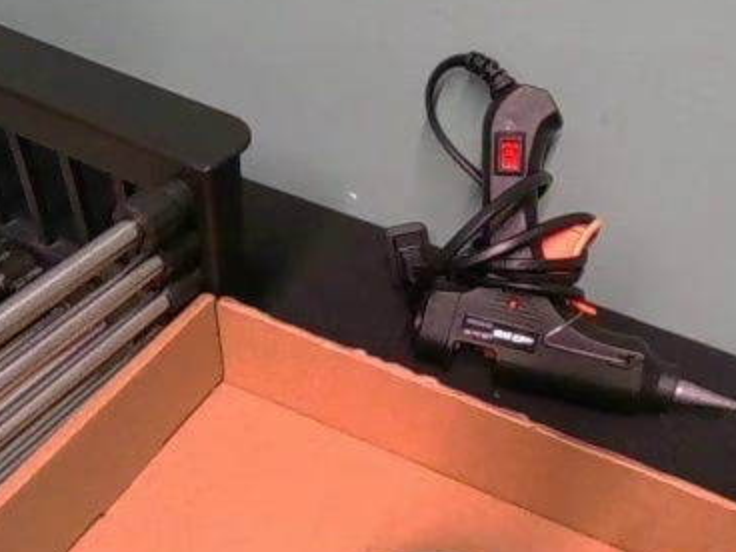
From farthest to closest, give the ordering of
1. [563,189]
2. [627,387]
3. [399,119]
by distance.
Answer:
[399,119] → [563,189] → [627,387]

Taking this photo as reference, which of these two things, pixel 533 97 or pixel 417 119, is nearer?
pixel 533 97

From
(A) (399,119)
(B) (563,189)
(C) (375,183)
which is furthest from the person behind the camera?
(C) (375,183)

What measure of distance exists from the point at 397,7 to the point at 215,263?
0.122 m

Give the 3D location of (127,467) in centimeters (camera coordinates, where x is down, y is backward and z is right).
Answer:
(6.1, -25.4, -7.5)

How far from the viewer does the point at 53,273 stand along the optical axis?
0.219m

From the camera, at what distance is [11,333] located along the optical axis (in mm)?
210

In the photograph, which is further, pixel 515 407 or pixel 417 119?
pixel 417 119

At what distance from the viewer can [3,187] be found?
0.321 m

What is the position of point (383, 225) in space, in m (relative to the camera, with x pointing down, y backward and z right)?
(-0.023, -0.376, 0.008)

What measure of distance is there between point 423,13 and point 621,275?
130 millimetres

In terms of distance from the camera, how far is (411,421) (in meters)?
0.259

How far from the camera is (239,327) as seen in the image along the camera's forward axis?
10.82 inches

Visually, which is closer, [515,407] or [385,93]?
[515,407]

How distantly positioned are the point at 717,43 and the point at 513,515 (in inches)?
6.71

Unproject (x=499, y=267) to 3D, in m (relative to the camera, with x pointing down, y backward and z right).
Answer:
(-0.003, -0.284, 0.048)

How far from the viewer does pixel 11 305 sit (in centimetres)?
20.9

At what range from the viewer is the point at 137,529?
246mm

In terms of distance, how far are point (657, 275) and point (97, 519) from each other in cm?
22.7

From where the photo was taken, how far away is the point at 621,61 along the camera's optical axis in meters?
0.275

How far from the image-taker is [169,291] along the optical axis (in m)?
0.262

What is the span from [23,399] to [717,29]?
9.36 inches

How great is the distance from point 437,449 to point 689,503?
0.083 m
